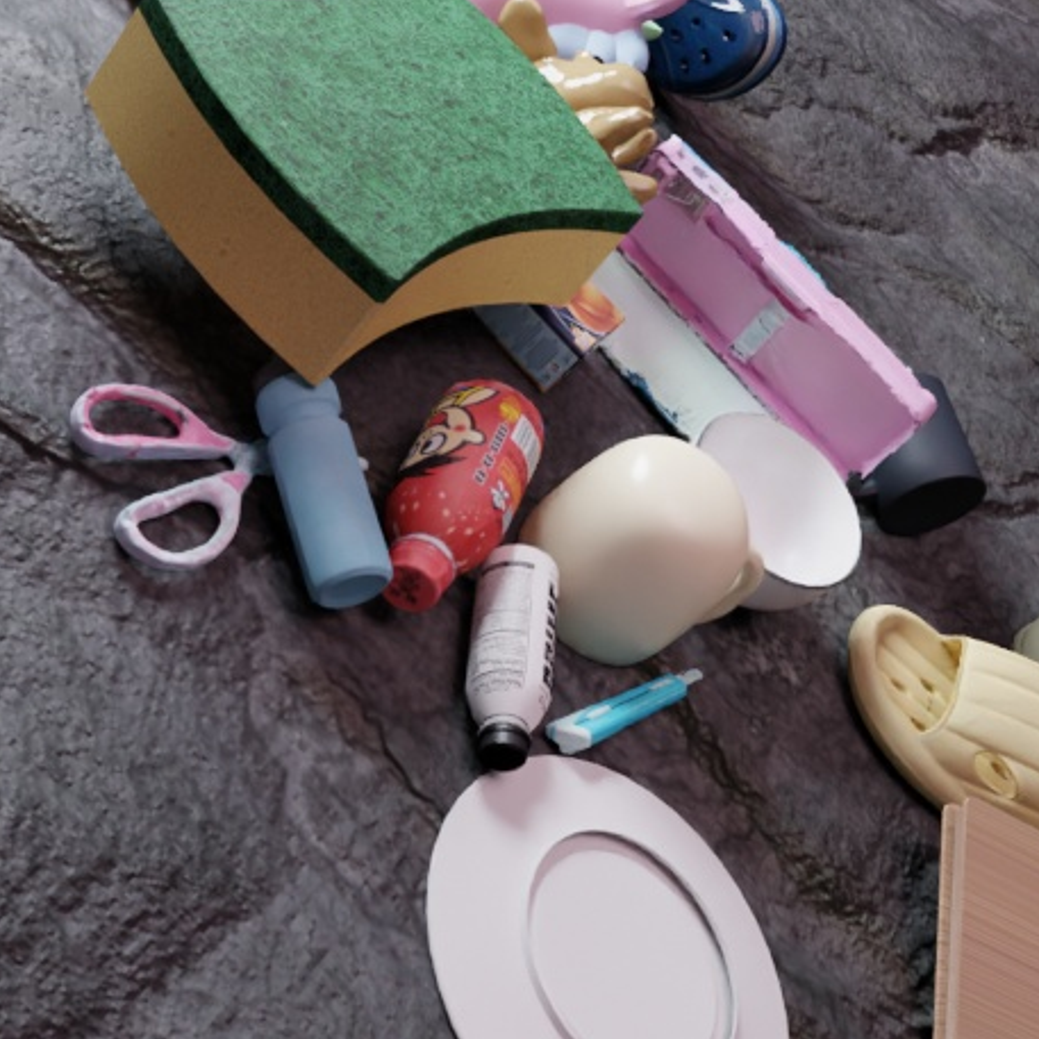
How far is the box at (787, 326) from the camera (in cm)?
123.8
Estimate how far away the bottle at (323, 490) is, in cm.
97.7
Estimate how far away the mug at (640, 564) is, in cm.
107.4
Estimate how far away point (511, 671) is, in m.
0.977
